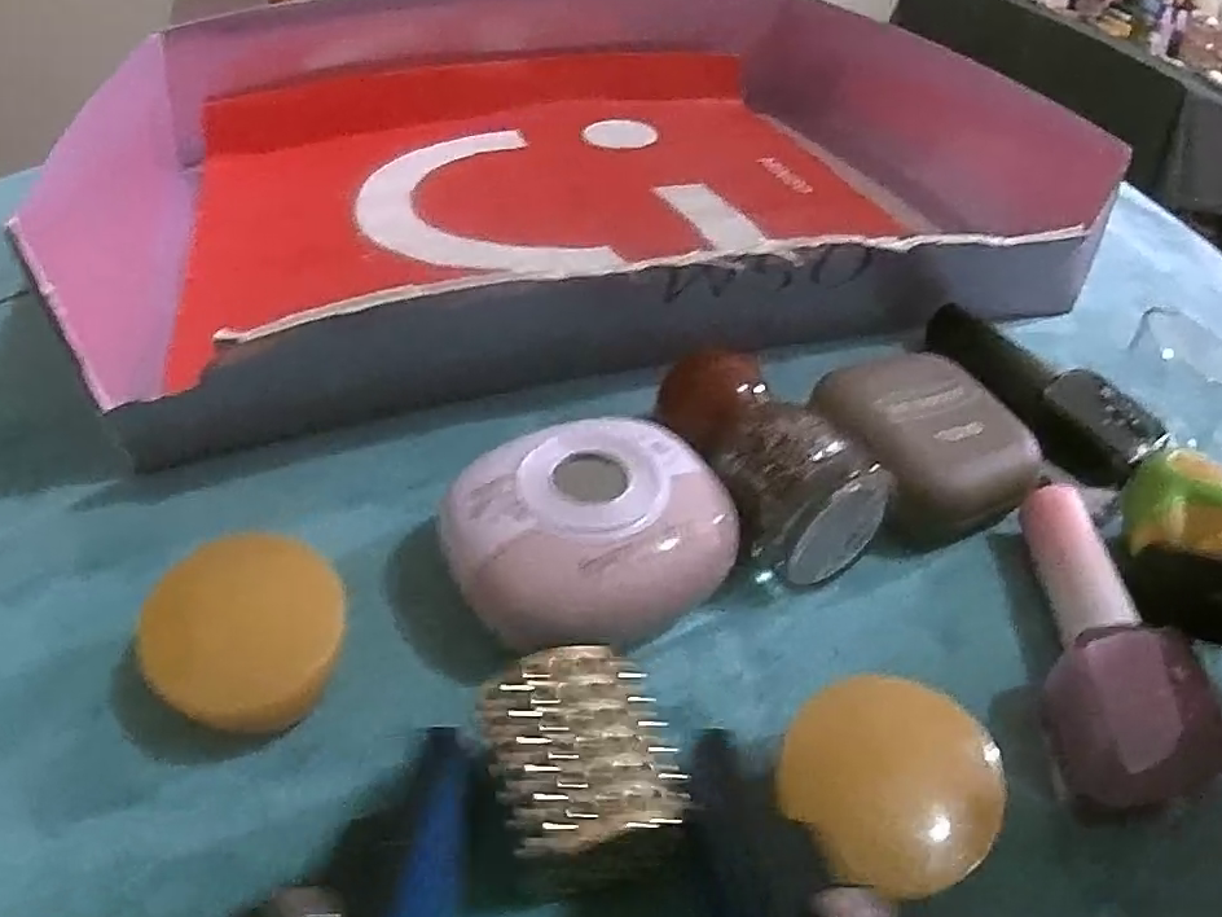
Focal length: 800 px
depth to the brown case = 157 mm.
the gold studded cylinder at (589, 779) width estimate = 25 mm.
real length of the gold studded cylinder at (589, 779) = 36 mm.
